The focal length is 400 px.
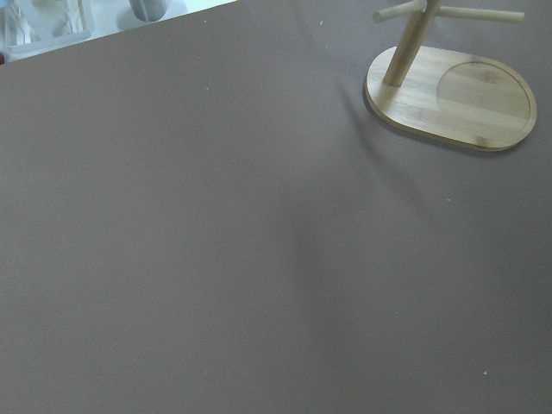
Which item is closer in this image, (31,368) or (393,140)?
(31,368)

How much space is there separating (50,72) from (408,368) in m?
0.56

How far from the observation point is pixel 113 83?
1.686 ft

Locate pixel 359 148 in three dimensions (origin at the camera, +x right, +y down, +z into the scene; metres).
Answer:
(0.101, -0.074, 0.491)

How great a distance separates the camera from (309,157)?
485mm

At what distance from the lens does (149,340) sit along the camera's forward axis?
40.9cm

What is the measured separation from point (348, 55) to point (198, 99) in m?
0.21

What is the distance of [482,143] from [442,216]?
111mm

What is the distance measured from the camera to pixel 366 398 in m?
0.40

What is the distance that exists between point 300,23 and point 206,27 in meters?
0.13

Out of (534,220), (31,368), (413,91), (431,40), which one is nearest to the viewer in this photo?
(31,368)

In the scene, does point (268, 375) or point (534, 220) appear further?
point (534, 220)

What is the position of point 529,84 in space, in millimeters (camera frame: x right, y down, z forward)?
(335, -165, 530)

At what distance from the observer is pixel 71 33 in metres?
0.65

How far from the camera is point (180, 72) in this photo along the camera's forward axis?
523 mm

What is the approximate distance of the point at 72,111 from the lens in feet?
1.63

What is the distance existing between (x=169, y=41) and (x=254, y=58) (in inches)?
4.64

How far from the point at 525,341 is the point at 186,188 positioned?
40.3 centimetres

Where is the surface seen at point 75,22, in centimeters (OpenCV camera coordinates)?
(-33.0, -30.6, 65.6)

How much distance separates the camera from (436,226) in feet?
1.51

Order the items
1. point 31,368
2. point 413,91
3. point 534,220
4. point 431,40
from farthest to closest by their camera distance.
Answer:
point 431,40 → point 413,91 → point 534,220 → point 31,368

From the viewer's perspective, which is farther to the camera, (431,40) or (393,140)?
(431,40)

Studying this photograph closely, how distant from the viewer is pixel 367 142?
494 millimetres
